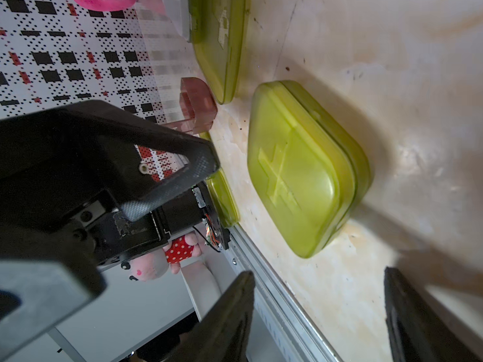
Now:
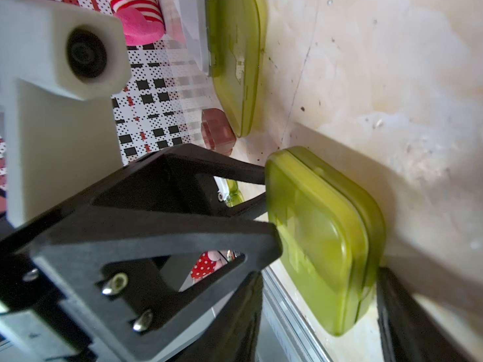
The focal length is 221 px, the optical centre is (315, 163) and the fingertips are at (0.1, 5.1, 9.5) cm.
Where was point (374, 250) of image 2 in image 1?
[358, 194]
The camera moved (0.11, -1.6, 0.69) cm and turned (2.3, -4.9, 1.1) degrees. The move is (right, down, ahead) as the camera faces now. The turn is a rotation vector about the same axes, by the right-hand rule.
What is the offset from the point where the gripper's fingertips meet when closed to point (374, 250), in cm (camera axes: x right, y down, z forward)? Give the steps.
Match in image 1: (358, 194)
Lens distortion: small
Corrected for the turn = (358, 194) rotated by (-2.3, 4.9, -1.1) degrees = (379, 203)
Shift in y = 203 − 250 = -47 px
Pixels from centre = 203 − 163 = 40 px
Depth = (focal length × move down − pixels from centre × move ahead) / shift = (221 × (-1.6) − 40 × 0.69) / (-47) = (-353.6 − 27.6) / (-47) = -381.2 / (-47) = 8.1 cm
Right of the camera ≈ 2.1 cm
Down from the camera ≈ 3.0 cm
From the fingertips = (right, down, depth) − fingertips = (2.1, 3.0, 8.1) − (0.1, 5.1, 9.5) = (2.0, -2.1, -1.4) cm
Between the fingers? no
